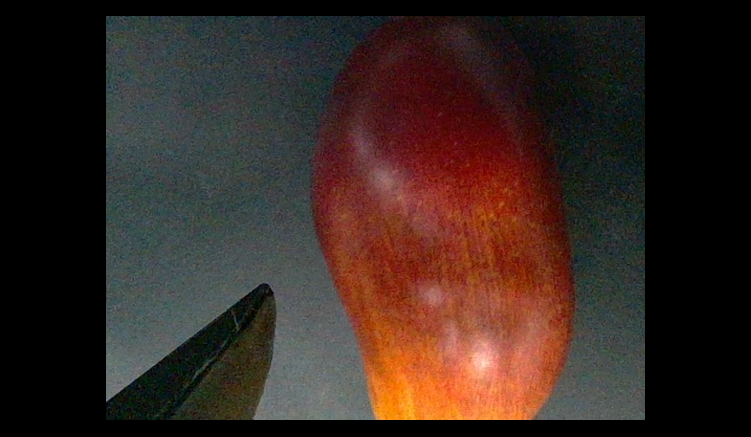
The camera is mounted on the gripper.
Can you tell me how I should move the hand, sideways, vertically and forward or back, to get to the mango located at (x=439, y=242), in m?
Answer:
0.007m left, 0.013m up, 0.004m forward.
